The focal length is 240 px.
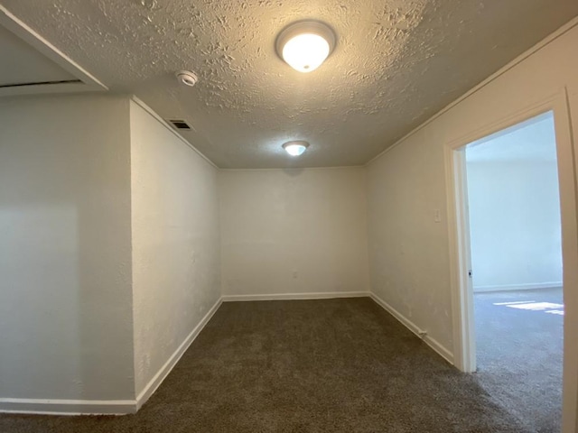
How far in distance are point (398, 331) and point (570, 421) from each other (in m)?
1.65

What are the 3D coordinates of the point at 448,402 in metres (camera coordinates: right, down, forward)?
(1.14, 1.33, 1.72)

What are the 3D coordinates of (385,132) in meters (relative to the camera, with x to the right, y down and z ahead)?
(1.05, -0.92, 2.64)

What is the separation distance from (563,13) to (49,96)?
3.06 metres

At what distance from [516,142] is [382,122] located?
257 centimetres

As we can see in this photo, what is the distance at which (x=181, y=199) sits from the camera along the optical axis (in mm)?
2598

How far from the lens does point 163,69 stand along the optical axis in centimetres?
144

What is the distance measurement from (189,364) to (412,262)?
2595 millimetres

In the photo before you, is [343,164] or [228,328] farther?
[343,164]

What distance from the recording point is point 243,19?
1103 mm

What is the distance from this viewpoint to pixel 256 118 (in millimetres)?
2170

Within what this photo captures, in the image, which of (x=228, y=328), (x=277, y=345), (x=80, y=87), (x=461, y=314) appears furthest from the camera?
(x=228, y=328)

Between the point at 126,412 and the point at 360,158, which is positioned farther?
the point at 360,158

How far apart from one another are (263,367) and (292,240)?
7.66 ft

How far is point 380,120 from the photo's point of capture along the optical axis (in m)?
2.29

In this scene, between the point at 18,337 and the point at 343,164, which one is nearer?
the point at 18,337

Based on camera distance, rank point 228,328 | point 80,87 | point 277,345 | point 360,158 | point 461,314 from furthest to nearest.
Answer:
point 360,158
point 228,328
point 277,345
point 461,314
point 80,87

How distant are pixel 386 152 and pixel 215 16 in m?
2.89

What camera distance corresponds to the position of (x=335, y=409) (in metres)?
1.69

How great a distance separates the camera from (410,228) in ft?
9.32

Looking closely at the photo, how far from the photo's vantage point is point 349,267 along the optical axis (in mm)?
4359

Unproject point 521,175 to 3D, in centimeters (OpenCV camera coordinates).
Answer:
(449, -79, 466)

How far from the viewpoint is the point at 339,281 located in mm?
4340
